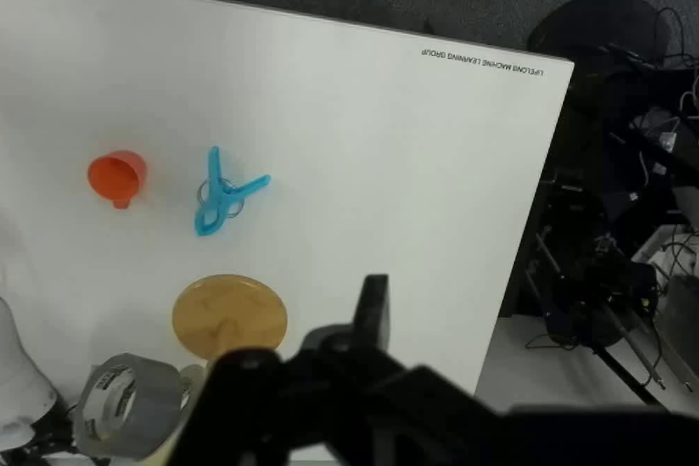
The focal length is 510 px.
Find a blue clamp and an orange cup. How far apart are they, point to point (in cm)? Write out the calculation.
Blue clamp: at (225, 195), depth ≈ 65.6 cm
Orange cup: at (117, 170), depth ≈ 60.7 cm
Offset across the image ≈ 11.2 cm
Depth offset = 65.6 − 60.7 = 4.9 cm
Distance = √(offset across the image² + depth offset²) = √(11.2² + 4.9²) = 12.2 cm
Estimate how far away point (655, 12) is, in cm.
133.7
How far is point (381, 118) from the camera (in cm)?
65.1
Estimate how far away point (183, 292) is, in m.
0.734
